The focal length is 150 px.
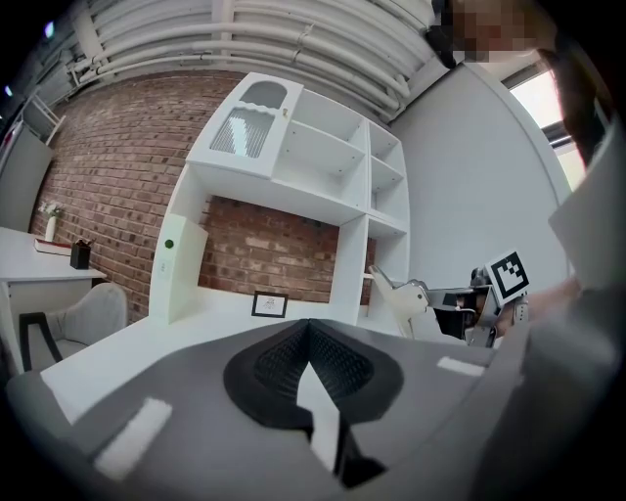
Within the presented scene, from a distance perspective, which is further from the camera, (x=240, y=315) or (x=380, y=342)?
(x=240, y=315)

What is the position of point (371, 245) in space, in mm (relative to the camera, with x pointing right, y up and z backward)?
(400, 18, -904)

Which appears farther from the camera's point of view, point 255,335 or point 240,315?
point 240,315

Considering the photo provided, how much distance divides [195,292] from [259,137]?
67.0 cm

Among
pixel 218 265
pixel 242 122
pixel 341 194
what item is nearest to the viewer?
pixel 242 122

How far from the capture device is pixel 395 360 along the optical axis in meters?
0.05

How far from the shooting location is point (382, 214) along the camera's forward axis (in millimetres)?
620

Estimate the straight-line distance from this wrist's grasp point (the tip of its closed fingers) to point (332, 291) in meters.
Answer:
0.66

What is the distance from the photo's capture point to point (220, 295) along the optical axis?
0.58 metres

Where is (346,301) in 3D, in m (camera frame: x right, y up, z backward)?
(0.160, -0.230, -0.593)

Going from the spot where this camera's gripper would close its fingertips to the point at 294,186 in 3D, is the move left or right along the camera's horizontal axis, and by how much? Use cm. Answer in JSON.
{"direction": "left", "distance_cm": 5.7}

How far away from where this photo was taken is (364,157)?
0.65 metres

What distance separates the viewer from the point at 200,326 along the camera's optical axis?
372 millimetres

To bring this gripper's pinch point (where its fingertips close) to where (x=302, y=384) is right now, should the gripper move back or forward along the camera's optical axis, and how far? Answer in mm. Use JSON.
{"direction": "forward", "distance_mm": 136}

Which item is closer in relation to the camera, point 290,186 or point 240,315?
point 290,186

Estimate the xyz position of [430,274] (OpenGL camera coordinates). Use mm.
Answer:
(809, -177, -809)

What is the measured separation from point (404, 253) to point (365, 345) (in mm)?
749

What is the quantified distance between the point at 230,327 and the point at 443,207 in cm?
135.9

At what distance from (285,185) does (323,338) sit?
490mm

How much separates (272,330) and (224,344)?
0.03 metres

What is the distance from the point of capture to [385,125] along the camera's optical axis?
1.30 meters

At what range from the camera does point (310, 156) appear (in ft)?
2.36

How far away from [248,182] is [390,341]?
0.57m

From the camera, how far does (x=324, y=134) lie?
57.0 centimetres

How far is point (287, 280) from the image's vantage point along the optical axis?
30.03 inches

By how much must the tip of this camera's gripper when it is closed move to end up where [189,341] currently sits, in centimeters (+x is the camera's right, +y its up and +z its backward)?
(-31.9, -18.9, -17.2)

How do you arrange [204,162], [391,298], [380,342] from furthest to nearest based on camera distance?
[204,162]
[391,298]
[380,342]
